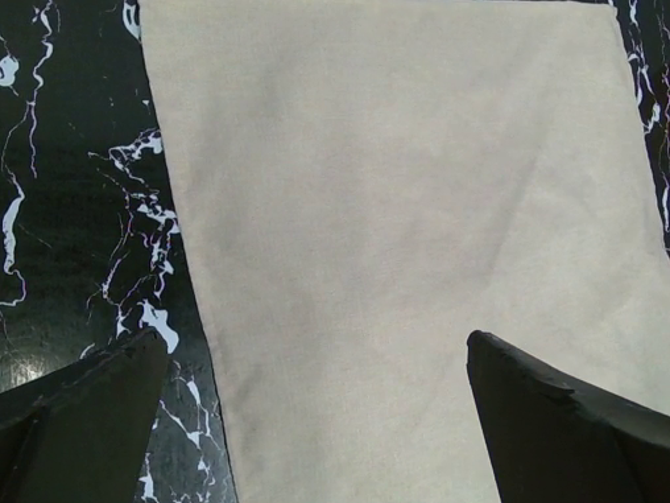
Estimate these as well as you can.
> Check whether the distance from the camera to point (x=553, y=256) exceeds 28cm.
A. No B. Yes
B
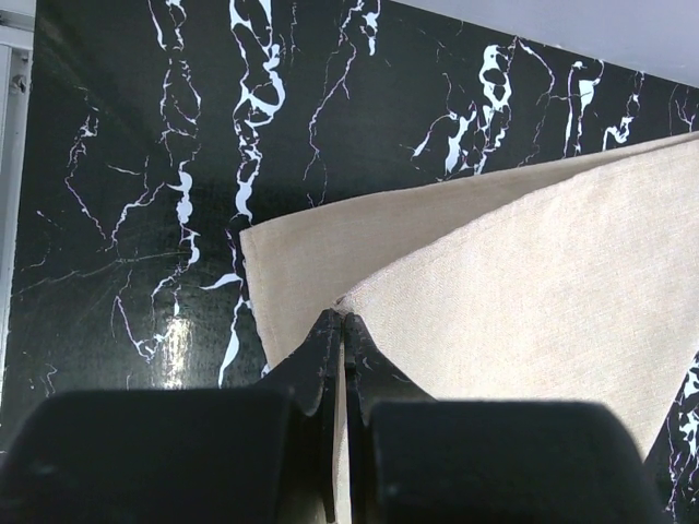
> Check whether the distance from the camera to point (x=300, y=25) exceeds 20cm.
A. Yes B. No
A
